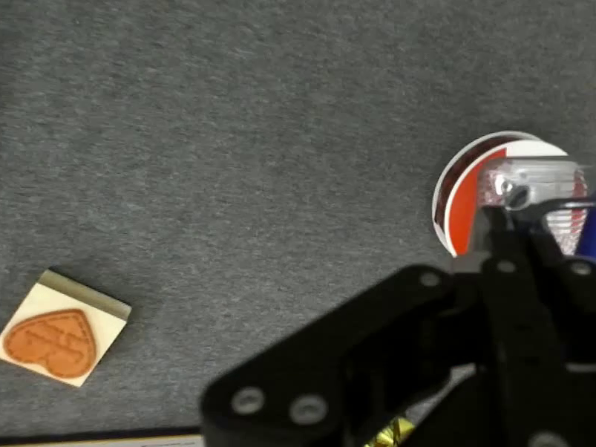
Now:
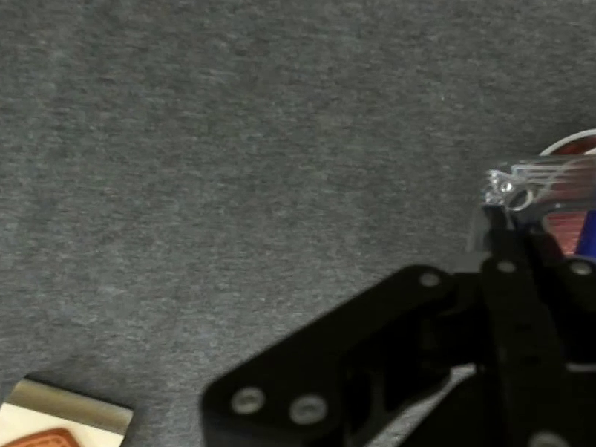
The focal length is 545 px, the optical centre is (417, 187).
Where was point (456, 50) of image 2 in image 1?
[417, 59]
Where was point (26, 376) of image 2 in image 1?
[50, 267]
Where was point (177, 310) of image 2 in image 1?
[180, 228]
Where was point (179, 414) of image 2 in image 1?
[167, 314]
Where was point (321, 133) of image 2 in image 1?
[311, 106]
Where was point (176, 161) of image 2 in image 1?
[199, 113]
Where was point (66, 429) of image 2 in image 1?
[82, 310]
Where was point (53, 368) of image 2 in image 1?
[73, 264]
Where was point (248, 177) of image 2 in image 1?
[251, 132]
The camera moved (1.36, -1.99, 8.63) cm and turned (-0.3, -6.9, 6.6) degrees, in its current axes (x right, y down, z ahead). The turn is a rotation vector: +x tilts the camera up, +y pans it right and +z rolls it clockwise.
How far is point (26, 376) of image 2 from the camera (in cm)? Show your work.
Match in image 1: (50, 267)
Lens distortion: small
Corrected for the turn = (50, 267) rotated by (0.3, 6.9, -6.6) degrees = (149, 294)
Parallax in x = 149 − 26 = 123 px
Pixels from centre = 149 − 417 = -268 px
Depth = (focal length × move right − pixels from centre × move ahead) / parallax = (545 × 1.36 − (-268) × 8.63) / 123 = (741.2 − (-2312.84)) / 123 = 3054.04 / 123 = 24.8 cm
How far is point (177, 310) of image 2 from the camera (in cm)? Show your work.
Match in image 1: (180, 228)
Lens distortion: small
Corrected for the turn = (180, 228) rotated by (0.3, 6.9, -6.6) degrees = (260, 246)
Parallax in x = 260 − 177 = 83 px
Pixels from centre = 260 − 417 = -157 px
Depth = (focal length × move right − pixels from centre × move ahead) / parallax = (545 × 1.36 − (-157) × 8.63) / 83 = (741.2 − (-1354.91)) / 83 = 2096.11 / 83 = 25.3 cm
